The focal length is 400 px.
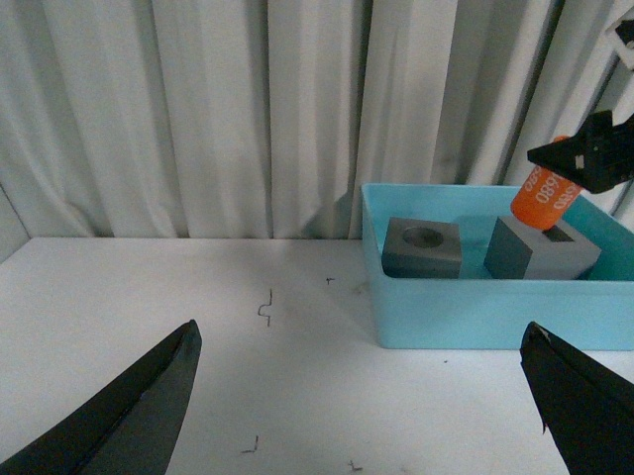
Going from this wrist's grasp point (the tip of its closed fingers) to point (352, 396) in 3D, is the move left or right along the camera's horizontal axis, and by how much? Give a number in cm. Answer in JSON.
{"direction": "right", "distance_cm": 2.6}

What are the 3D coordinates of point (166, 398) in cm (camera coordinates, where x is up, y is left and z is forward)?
(-3.3, 3.1, 8.3)

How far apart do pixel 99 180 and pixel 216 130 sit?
0.193 meters

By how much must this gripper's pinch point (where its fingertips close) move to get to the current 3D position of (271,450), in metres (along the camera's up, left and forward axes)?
(-0.160, 0.048, 0.241)

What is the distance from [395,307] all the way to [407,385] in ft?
0.268

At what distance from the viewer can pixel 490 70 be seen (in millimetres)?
511

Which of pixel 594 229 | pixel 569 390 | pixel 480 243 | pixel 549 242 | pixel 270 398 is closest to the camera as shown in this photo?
pixel 569 390

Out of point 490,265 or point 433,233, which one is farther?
point 490,265

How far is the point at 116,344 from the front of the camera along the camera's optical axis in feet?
1.469

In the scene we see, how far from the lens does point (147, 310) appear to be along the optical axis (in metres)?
0.497

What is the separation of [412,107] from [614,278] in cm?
32.8

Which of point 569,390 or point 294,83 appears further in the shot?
point 294,83

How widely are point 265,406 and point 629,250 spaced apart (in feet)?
1.497

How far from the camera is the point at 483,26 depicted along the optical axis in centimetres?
48.2

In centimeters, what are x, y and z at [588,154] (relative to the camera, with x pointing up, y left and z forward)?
(6.7, -20.6, 29.6)

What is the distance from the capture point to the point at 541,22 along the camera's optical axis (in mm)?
471

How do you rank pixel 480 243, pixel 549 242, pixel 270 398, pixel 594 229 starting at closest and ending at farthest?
pixel 270 398 → pixel 549 242 → pixel 594 229 → pixel 480 243

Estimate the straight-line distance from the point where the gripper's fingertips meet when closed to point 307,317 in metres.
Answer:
0.393

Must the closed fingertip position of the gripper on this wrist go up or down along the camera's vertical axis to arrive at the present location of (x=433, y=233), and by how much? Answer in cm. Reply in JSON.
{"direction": "up", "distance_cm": 3.4}

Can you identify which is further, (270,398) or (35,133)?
(35,133)

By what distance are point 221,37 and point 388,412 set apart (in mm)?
457

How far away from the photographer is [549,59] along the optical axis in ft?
1.640

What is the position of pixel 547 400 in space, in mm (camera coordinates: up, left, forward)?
(-36, -53, 90)

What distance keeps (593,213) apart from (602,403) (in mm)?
561

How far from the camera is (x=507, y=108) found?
528 millimetres

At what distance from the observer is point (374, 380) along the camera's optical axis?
1.338ft

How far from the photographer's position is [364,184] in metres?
0.568
